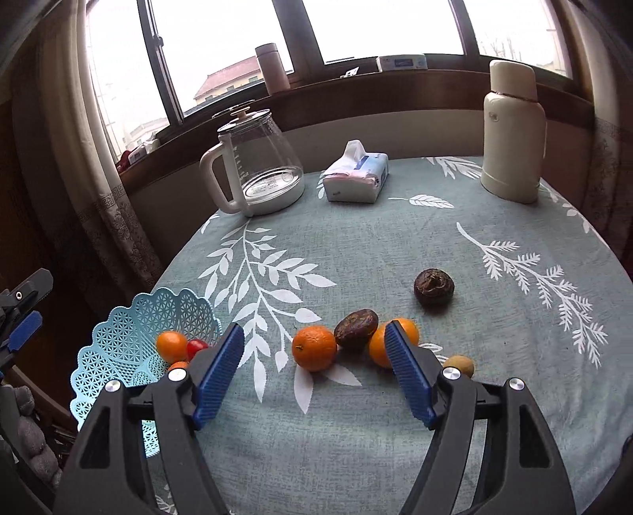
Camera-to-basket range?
Roughly 232 millimeters.
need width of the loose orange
Roughly 38 millimeters.
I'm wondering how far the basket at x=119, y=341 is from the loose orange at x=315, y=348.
Roughly 263 millimeters.
